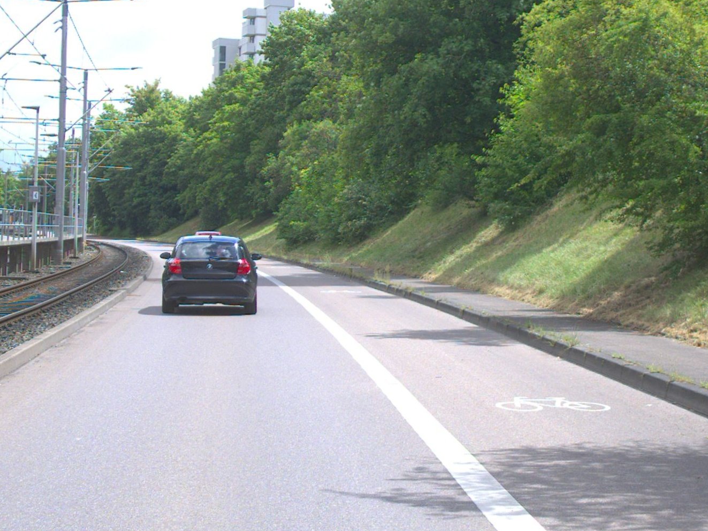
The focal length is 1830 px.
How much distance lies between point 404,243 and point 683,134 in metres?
45.3

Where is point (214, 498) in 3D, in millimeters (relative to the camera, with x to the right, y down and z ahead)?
(-802, 1334, 10579)

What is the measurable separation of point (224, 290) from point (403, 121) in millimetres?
25125

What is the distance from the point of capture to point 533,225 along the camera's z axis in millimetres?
48574

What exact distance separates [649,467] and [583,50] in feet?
52.9

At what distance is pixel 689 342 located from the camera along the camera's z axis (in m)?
23.1

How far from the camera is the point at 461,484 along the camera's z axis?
37.2 feet

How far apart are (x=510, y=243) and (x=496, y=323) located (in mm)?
19350

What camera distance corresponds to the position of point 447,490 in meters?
11.1

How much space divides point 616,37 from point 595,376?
881 centimetres

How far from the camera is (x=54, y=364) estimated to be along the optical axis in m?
20.2

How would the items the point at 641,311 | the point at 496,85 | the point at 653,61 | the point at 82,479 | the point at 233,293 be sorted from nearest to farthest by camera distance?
the point at 82,479 → the point at 653,61 → the point at 641,311 → the point at 233,293 → the point at 496,85

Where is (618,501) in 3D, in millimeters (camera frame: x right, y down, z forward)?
(1519, 1348, 10594)

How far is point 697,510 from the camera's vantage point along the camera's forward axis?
10.3 m

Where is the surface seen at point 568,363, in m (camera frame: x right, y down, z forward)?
(2.48, 1.13, 21.37)

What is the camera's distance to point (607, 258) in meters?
35.1

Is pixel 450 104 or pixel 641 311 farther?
pixel 450 104

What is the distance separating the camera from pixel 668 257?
28.2 meters

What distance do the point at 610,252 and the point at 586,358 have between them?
47.4 feet

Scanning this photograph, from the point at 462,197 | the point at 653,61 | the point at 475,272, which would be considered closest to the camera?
the point at 653,61

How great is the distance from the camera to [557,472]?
39.2ft

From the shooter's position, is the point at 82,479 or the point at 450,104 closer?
the point at 82,479

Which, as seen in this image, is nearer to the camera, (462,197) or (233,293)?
(233,293)
